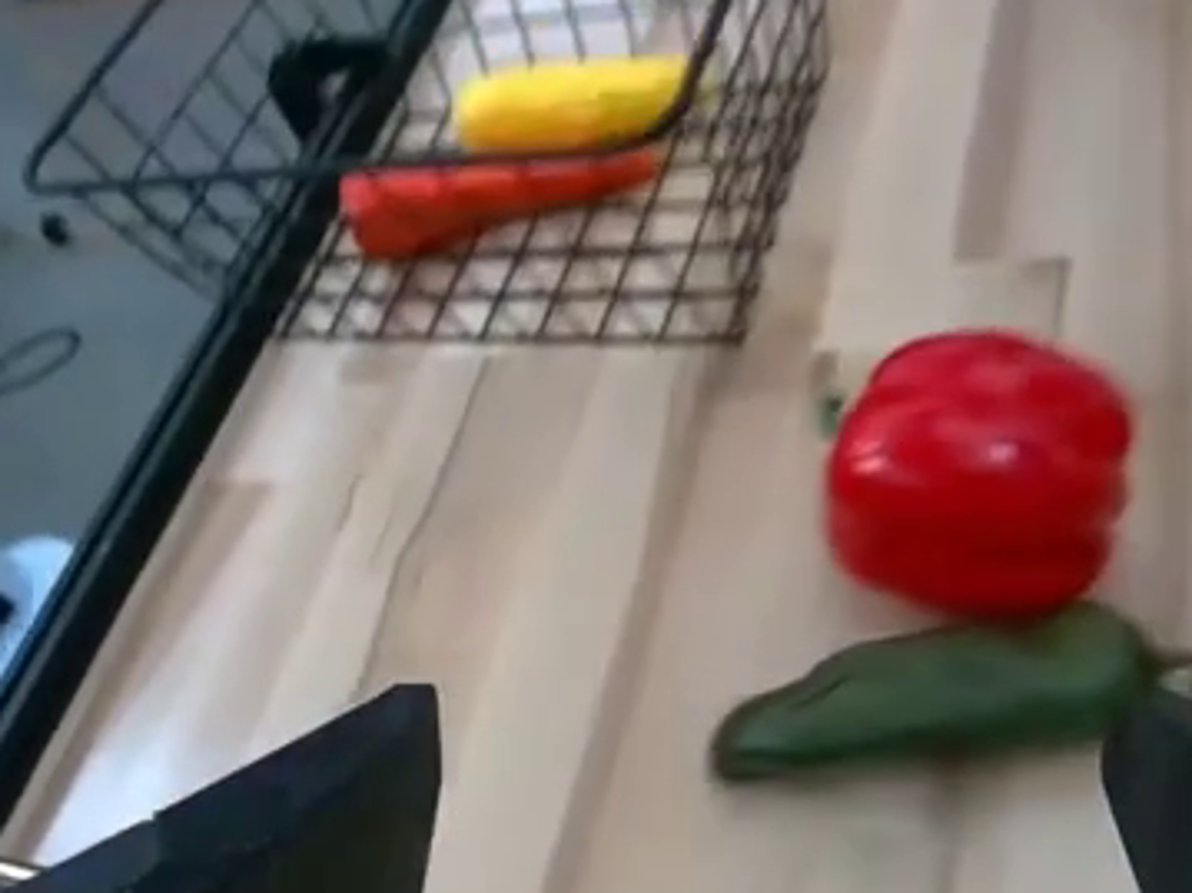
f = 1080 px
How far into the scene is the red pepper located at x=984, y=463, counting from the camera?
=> About 11.0 inches.
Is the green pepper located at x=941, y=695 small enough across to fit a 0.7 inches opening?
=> No.
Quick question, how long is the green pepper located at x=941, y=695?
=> About 4.7 inches.
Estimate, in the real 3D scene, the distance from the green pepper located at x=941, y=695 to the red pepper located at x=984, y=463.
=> About 2.5 inches.
